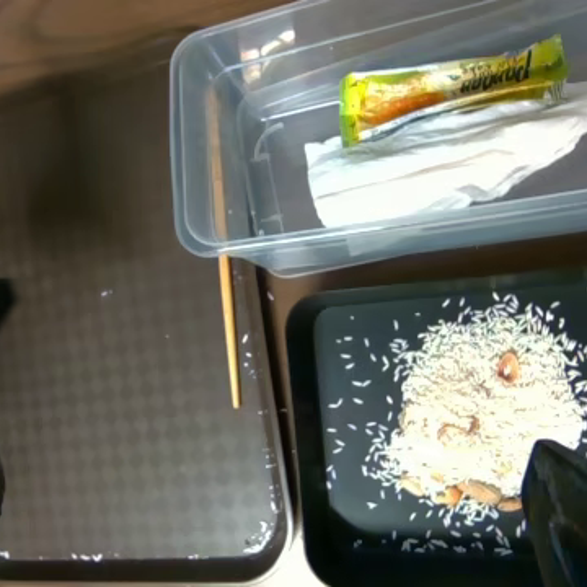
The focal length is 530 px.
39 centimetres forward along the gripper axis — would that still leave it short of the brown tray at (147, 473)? no
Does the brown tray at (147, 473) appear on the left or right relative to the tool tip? left
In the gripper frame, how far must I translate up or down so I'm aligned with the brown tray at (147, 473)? down by 22.4 centimetres
